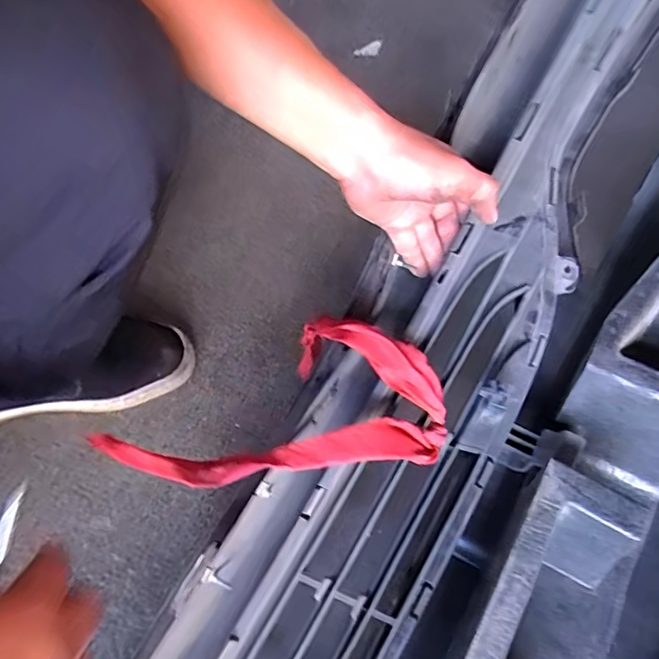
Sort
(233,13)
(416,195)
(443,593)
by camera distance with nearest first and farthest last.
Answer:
1. (233,13)
2. (416,195)
3. (443,593)

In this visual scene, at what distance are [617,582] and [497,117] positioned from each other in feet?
1.496

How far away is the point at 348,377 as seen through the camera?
0.466 metres

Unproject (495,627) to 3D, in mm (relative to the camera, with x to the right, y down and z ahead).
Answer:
(102, 184, 308)

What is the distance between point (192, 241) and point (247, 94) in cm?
38.7

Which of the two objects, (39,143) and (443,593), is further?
(443,593)

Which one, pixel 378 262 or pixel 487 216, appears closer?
pixel 487 216

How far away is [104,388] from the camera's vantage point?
0.585 metres

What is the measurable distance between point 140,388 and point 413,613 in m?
0.368

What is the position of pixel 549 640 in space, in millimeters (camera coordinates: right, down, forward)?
(177, 250, 399)

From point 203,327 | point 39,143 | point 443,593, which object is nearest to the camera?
point 39,143

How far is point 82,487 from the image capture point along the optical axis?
561 mm

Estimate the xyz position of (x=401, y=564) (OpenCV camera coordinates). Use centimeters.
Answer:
(6.0, 19.2, 41.8)

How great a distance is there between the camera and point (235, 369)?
0.634 meters

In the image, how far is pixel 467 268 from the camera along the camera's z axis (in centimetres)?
45.5

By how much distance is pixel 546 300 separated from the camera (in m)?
0.446

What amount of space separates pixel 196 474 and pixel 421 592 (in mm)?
194

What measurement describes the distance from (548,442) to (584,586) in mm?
123

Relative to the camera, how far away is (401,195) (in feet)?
1.309

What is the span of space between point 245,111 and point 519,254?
0.812 feet

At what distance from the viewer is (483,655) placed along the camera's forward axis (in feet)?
0.990

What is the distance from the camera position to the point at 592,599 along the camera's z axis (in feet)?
1.331
